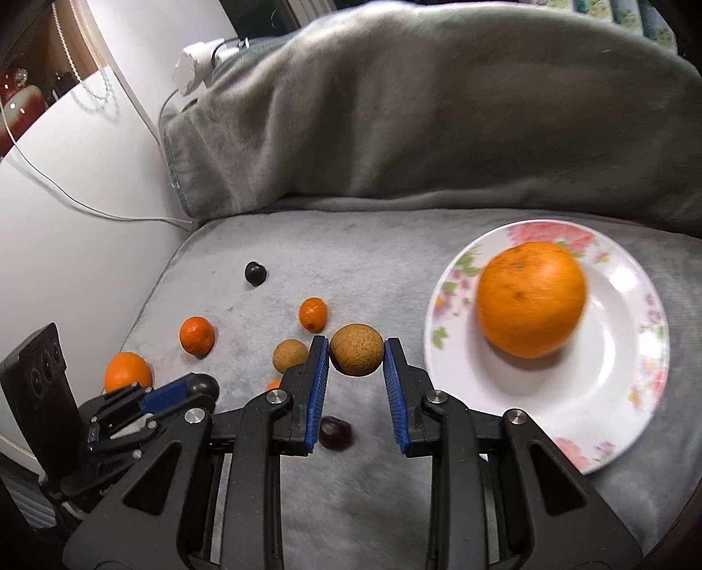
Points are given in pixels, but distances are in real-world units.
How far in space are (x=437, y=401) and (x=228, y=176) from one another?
0.378 m

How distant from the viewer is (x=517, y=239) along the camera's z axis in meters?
0.175

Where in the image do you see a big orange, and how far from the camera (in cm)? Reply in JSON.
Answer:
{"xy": [530, 298], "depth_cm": 11.2}

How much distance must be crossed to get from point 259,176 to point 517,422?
336 mm

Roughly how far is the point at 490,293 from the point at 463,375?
5.0 centimetres

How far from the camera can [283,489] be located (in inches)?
5.49

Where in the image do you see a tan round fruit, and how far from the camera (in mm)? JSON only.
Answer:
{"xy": [356, 349], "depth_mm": 115}

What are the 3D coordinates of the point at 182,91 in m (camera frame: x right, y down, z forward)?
(-0.262, -0.286, 0.281)

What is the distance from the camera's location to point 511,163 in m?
0.198

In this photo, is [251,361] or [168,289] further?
[168,289]

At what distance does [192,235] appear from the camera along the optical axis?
0.404 m

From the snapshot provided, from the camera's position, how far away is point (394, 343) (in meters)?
0.117

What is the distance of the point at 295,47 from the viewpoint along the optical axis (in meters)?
0.180

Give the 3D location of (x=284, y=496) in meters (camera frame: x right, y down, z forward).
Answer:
(-0.047, 0.151, 0.135)

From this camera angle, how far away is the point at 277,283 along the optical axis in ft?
0.890

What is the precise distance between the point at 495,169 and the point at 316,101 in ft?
0.579

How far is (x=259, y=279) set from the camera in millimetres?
276

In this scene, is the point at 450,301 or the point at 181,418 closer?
the point at 181,418

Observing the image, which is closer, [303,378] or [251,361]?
[303,378]

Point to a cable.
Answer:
[86, 208]

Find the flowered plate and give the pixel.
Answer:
(622, 385)
